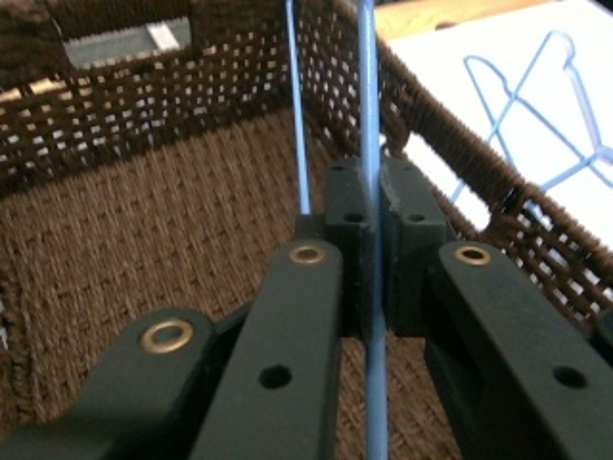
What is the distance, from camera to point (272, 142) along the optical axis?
1.162 feet

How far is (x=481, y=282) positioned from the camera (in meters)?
0.069

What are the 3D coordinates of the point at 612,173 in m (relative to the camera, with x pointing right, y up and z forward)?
(0.298, 0.055, 0.380)

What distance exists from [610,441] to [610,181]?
427mm

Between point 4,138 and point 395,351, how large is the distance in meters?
0.289

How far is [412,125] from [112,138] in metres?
0.227

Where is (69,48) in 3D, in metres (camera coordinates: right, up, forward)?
(-0.158, 0.122, 0.291)

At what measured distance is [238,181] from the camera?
1.074ft

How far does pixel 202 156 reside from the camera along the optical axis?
337 mm

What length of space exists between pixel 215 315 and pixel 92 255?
0.300 feet

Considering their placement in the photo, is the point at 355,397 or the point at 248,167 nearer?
the point at 355,397

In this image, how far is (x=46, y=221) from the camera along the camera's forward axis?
0.292 metres

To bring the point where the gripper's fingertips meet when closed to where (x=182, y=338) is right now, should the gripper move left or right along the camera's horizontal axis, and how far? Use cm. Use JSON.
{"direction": "left", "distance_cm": 3.2}

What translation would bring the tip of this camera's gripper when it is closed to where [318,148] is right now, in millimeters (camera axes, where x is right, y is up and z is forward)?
(-2, 65, 249)

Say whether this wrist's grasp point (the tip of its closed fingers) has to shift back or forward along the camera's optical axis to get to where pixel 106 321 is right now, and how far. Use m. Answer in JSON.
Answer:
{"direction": "forward", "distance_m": 0.150}

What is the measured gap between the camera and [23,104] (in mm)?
279

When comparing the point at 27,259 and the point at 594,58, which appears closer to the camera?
the point at 27,259

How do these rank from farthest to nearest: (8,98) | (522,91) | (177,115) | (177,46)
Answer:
(522,91), (177,115), (177,46), (8,98)

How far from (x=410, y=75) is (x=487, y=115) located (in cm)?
20.6

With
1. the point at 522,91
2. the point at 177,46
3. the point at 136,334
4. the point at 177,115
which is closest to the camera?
the point at 136,334

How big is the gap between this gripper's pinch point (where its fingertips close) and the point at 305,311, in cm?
4.9

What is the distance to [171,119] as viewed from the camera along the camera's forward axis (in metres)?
0.348

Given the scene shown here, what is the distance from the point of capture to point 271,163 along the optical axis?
34.0 cm

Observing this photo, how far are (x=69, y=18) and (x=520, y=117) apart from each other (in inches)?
15.56

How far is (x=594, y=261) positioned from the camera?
0.183m

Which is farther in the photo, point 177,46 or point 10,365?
point 177,46

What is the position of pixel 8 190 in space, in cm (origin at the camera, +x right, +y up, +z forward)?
(-20.6, 2.7, 30.4)
